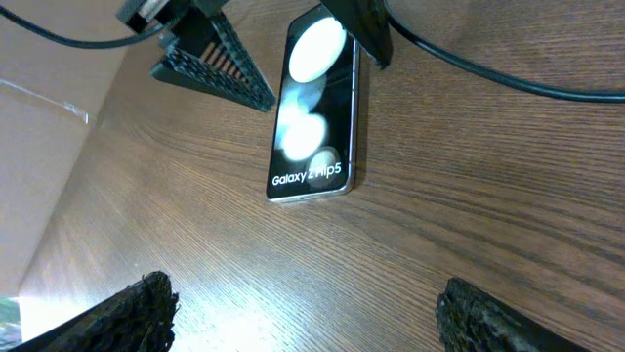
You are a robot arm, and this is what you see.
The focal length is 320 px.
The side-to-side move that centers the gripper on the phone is 0.2 cm to the right.
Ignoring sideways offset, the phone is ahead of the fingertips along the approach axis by 13.0 cm.
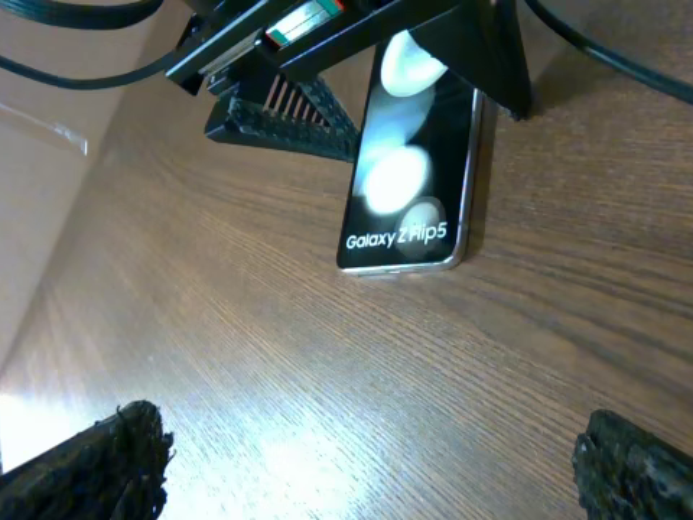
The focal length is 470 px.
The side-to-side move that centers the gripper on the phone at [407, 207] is 1.3 cm to the right.
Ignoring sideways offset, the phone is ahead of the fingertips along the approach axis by 13.2 cm.
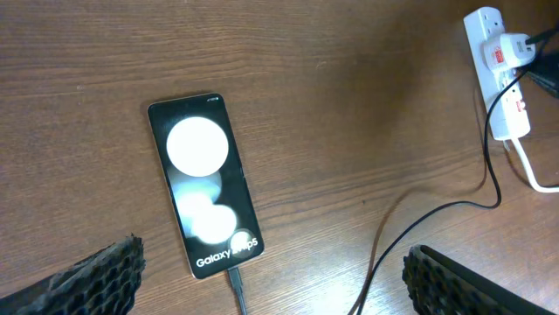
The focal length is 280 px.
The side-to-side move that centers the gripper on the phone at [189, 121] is 8.6 cm to the left.
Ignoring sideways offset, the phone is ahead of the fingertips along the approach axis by 18.6 cm.
